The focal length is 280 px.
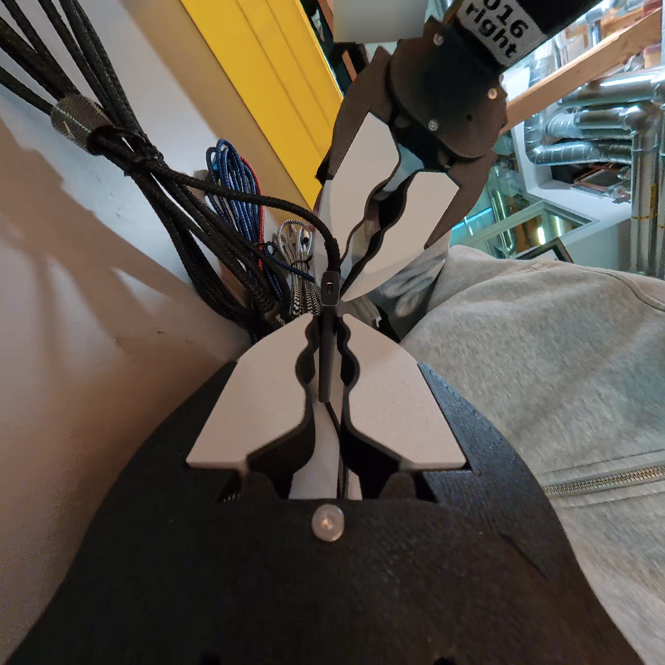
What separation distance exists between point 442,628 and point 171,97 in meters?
0.30

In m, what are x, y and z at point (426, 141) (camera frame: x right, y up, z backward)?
(0.053, 0.107, -0.156)

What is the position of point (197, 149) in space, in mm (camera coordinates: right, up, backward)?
(-102, 138, -210)

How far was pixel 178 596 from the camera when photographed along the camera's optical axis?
1.65 inches

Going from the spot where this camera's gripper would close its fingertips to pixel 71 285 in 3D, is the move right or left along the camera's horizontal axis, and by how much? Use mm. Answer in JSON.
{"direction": "left", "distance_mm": 93}

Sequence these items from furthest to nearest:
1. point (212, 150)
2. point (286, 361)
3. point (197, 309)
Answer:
point (212, 150) → point (197, 309) → point (286, 361)

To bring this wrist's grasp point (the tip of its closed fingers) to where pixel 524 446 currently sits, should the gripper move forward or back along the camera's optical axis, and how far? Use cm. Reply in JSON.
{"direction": "forward", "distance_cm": 8.4}

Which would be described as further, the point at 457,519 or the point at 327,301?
the point at 327,301

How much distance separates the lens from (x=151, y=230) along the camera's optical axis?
0.14m

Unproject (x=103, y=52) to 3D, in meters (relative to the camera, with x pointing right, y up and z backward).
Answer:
(-0.088, 0.108, -0.108)

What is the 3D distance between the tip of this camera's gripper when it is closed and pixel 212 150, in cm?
15.7

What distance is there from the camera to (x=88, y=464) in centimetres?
8.6

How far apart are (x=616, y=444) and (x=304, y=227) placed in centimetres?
29.1

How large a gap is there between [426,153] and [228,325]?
15.4 centimetres

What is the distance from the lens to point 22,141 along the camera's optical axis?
10.6 cm

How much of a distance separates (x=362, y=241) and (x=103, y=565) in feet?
0.81

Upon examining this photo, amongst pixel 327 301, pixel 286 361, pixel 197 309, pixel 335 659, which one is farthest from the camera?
pixel 197 309

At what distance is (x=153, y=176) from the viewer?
110mm

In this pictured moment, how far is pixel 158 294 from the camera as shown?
0.432ft

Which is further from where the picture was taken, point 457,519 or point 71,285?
point 71,285

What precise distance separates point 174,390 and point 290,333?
59 millimetres

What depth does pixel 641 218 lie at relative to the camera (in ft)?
7.33

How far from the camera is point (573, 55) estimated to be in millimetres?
2811

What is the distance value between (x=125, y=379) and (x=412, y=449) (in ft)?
0.34

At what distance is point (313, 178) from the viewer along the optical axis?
37.7 cm

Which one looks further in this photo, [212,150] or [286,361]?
[212,150]

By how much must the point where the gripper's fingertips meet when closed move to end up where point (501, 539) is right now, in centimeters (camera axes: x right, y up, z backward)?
(3.2, -4.7, 9.4)
